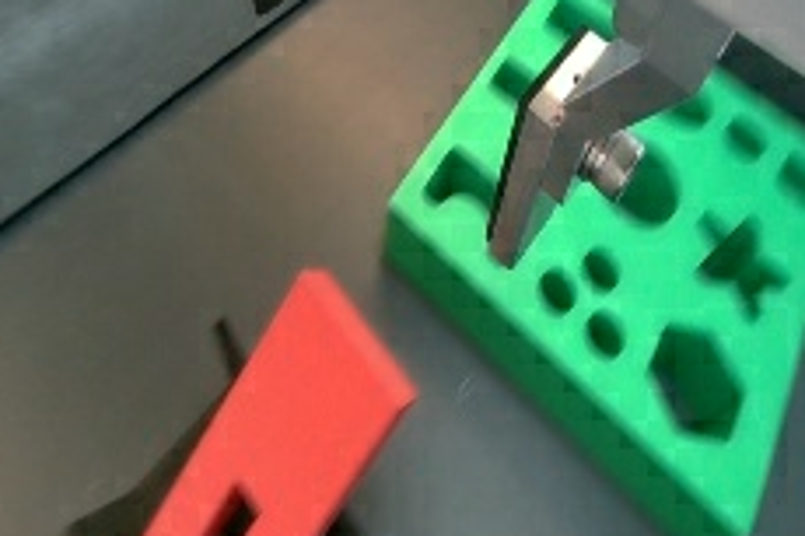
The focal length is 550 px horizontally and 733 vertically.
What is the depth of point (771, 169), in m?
0.371
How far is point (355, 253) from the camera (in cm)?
38.2
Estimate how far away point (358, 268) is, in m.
0.378
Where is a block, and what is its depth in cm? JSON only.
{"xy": [663, 327], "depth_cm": 31.8}
